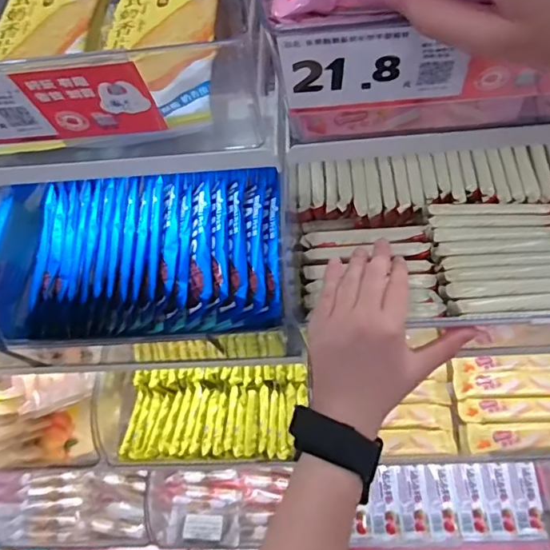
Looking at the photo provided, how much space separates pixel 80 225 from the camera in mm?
428

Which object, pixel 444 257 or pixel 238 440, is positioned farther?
pixel 238 440

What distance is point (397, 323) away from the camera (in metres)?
0.366

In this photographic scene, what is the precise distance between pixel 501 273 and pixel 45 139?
376mm

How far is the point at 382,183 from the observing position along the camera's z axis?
0.487 meters

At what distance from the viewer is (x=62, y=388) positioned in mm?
611

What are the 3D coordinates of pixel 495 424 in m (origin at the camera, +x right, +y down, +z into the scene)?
(0.268, 0.175, 0.627)

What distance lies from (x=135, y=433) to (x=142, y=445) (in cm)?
1.7

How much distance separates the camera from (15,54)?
1.181ft

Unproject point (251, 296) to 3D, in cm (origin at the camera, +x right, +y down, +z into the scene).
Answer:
(-1.7, 1.4, 40.1)

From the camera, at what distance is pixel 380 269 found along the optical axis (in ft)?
1.295

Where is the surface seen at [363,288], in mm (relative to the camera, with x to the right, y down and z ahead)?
(68, 8, 382)

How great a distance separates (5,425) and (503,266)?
0.586 m

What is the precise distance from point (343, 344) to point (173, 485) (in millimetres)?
604

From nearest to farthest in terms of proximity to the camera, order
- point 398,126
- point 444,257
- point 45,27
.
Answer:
point 398,126 → point 45,27 → point 444,257

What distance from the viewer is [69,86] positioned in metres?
0.266

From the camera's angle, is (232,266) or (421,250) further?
(421,250)

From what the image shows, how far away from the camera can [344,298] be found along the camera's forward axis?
376 millimetres

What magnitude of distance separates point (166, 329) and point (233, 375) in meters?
0.271

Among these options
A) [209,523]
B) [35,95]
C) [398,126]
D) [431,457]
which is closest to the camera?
[35,95]

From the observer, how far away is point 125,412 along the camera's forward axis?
2.311ft

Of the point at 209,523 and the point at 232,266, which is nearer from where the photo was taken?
the point at 232,266

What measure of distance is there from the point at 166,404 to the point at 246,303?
33.7cm
